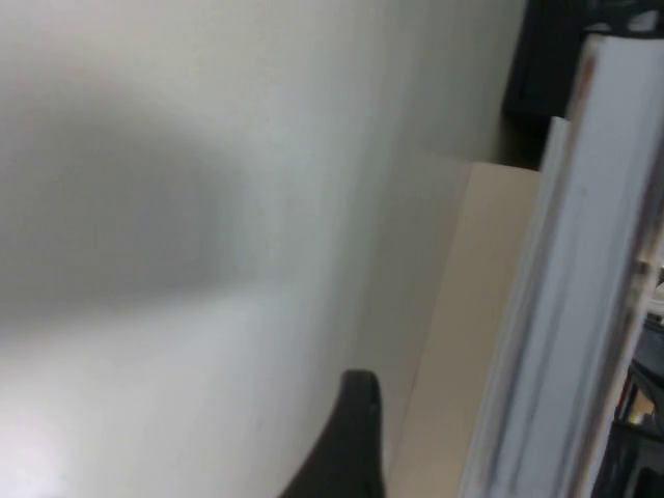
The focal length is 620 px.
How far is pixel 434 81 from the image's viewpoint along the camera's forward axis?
0.230m

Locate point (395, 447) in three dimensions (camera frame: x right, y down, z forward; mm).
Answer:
(31, 87, 287)

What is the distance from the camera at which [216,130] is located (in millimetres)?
137

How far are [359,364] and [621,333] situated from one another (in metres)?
0.095

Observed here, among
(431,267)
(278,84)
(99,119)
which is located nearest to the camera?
(99,119)

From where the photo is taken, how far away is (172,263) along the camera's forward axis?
135 mm

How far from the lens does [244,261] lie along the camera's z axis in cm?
15.6

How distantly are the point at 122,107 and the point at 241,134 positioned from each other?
0.112ft

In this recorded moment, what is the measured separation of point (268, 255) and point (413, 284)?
0.108 meters

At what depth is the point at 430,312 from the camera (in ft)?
0.922

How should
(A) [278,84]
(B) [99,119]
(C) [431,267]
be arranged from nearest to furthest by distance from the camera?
1. (B) [99,119]
2. (A) [278,84]
3. (C) [431,267]

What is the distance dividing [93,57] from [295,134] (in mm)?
64

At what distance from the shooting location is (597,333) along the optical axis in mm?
166

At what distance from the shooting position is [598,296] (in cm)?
16.6

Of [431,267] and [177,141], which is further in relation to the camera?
[431,267]

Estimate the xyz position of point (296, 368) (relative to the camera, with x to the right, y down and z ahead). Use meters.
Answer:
(-0.010, 0.034, 0.192)

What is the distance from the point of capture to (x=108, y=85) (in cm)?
11.1

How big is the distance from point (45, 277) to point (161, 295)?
2.9cm

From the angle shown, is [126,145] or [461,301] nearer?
[126,145]

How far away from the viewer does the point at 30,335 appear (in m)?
0.109

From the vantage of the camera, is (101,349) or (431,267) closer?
(101,349)

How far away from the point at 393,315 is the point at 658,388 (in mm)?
238

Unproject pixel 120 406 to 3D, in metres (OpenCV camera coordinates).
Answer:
(-0.043, 0.031, 0.132)
